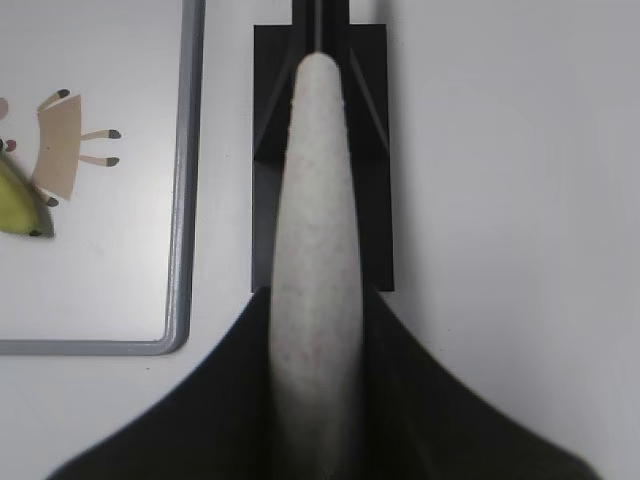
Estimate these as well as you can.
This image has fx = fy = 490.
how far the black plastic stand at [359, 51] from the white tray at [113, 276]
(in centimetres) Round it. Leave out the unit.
19
